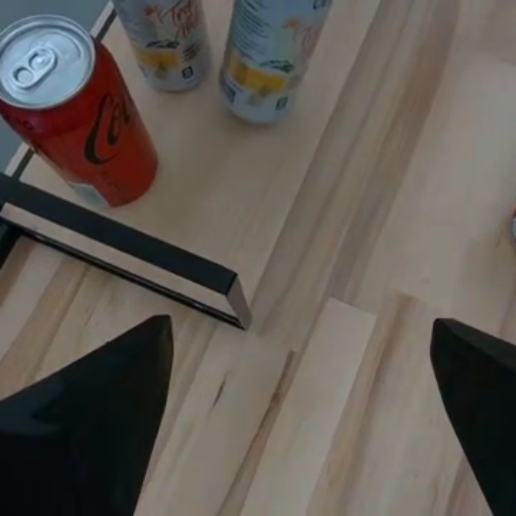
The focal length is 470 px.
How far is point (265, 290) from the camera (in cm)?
37.1
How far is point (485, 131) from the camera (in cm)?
40.6
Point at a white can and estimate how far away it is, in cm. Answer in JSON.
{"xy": [181, 33], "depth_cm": 30.0}
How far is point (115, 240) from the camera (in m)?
0.194
